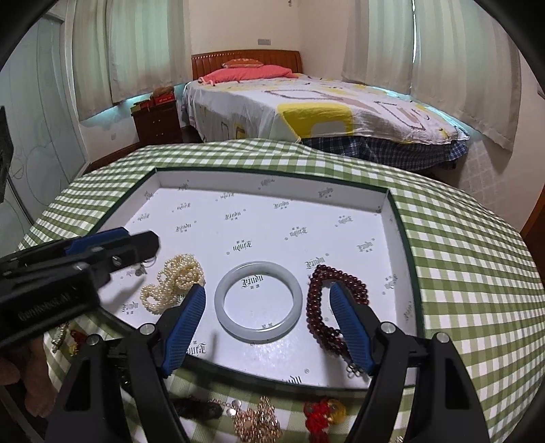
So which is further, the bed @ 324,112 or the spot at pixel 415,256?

the bed @ 324,112

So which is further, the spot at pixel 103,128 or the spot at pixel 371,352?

the spot at pixel 103,128

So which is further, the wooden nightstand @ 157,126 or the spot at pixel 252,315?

the wooden nightstand @ 157,126

